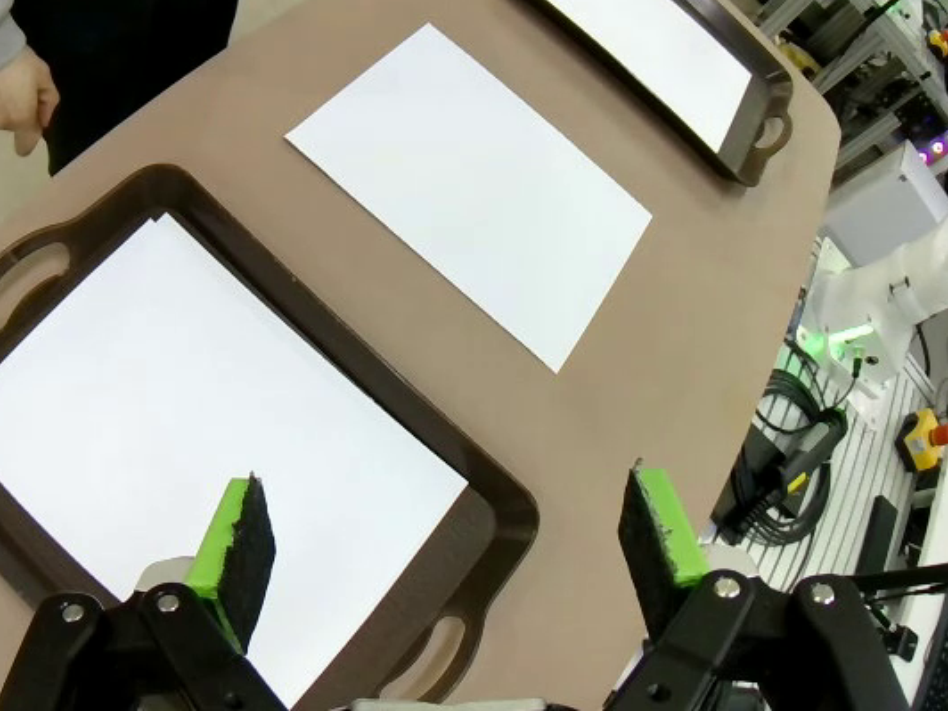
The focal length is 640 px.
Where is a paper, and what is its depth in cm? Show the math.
Pixel: (485, 189)
Edge pixels: (357, 79), (605, 293)
Apparent span = √((605 − 357)² + (293 − 79)²) = 328 px
True span ≈ 29.3 cm
Distance = focal length × true span / apparent span = 640 × 29.3 / 328 = 57.2 cm
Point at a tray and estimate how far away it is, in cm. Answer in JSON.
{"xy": [476, 546], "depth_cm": 43.8}
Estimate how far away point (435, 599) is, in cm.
41.5
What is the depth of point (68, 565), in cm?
34.0
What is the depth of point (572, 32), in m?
0.647
